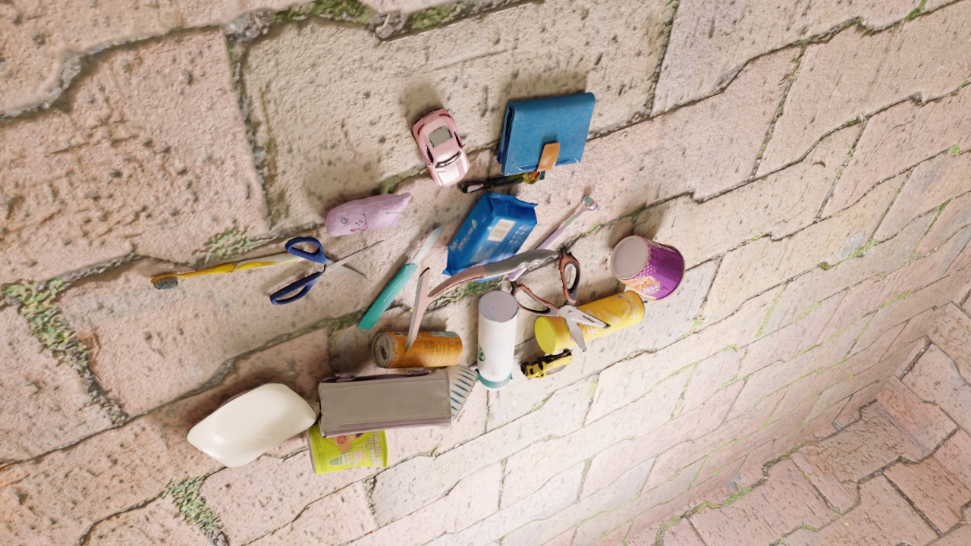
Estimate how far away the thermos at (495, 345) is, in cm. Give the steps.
Edge pixels: (498, 290), (497, 389)
Real size across the line of sight: about 17.4 cm
Apparent size = sqrt((498 - 497)^2 + (389 - 290)^2) = 99 px
Focal length: about 700 px
Depth = focal length * real size / apparent size = 700 * 17.4 / 99 = 123.0 cm
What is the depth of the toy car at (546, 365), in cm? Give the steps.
Edge pixels: (522, 373), (572, 356)
Real size across the line of sight: about 10.2 cm
Apparent size = sqrt((572 - 522)^2 + (373 - 356)^2) = 53 px
Depth = focal length * real size / apparent size = 700 * 10.2 / 53 = 134.7 cm
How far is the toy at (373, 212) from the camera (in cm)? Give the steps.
Edge pixels: (324, 220), (407, 203)
Real size across the line of sight: about 10.8 cm
Apparent size = sqrt((407 - 324)^2 + (220 - 203)^2) = 85 px
Depth = focal length * real size / apparent size = 700 * 10.8 / 85 = 88.9 cm
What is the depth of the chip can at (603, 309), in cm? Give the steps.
Edge pixels: (536, 338), (644, 306)
Real size across the line of sight: about 21.5 cm
Apparent size = sqrt((644 - 536)^2 + (338 - 306)^2) = 113 px
Depth = focal length * real size / apparent size = 700 * 21.5 / 113 = 133.2 cm
